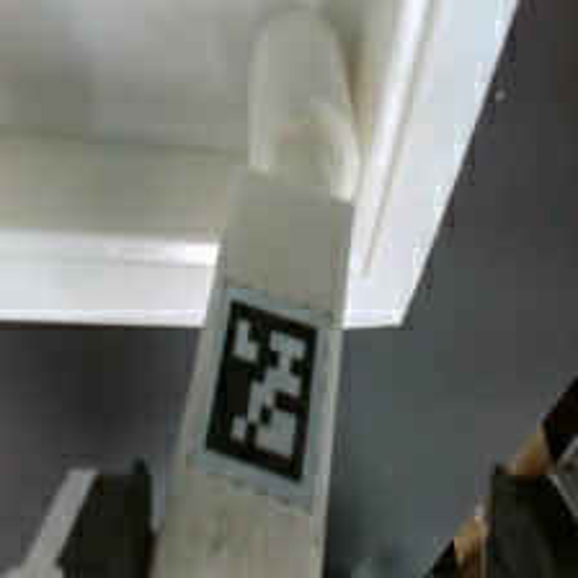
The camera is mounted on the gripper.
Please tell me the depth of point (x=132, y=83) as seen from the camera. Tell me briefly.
Point (x=132, y=83) sits about 13.4 centimeters away.
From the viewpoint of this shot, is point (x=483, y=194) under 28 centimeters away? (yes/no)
Yes.
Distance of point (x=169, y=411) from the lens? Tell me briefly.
It's roughly 24.0 centimeters from the lens.
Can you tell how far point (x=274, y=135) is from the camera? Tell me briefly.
The camera is 11.3 centimeters from point (x=274, y=135).
